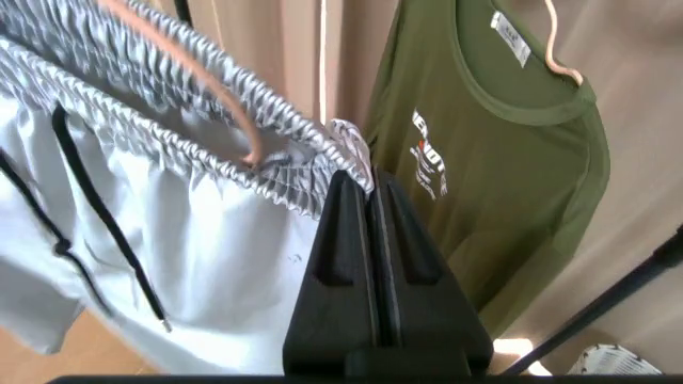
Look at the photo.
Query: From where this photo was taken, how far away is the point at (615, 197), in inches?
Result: 24.4 inches
